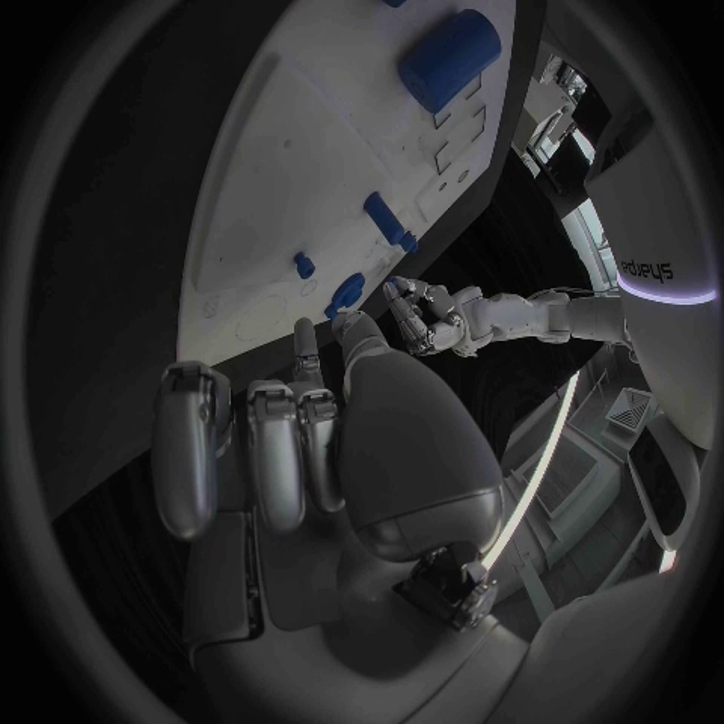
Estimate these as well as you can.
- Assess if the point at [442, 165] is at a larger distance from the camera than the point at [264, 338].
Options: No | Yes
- No
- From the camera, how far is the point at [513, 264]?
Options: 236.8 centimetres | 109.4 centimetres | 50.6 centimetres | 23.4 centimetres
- 109.4 centimetres
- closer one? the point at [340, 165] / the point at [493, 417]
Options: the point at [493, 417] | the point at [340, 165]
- the point at [340, 165]
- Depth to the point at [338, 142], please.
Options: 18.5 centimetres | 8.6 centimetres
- 8.6 centimetres
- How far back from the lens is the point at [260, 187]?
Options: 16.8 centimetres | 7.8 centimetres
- 7.8 centimetres
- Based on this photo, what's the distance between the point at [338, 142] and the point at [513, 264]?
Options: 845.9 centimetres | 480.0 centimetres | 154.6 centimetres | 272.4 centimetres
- 154.6 centimetres
